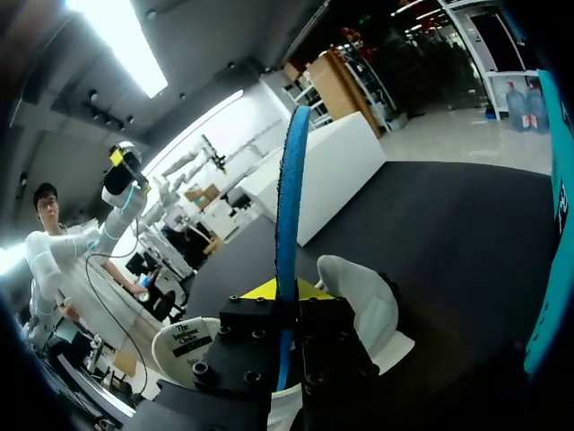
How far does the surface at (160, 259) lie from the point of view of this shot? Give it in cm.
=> 182 cm
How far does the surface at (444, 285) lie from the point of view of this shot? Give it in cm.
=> 14 cm
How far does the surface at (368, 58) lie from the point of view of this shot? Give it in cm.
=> 228 cm
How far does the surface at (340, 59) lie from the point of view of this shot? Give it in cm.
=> 233 cm
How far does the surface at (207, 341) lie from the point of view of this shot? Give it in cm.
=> 11 cm
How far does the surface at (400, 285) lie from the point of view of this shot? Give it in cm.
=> 18 cm
